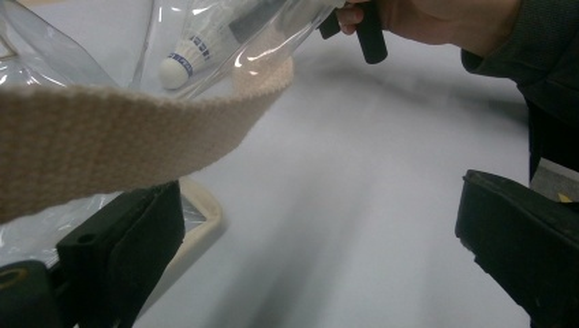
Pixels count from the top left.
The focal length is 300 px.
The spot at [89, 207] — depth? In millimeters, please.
153 mm
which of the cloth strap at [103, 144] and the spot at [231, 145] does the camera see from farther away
the spot at [231, 145]
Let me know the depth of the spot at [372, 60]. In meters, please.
0.303 m
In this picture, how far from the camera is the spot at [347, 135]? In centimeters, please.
24.5 cm
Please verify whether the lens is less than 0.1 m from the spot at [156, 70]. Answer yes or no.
no
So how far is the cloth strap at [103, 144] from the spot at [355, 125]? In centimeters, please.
23.0 cm
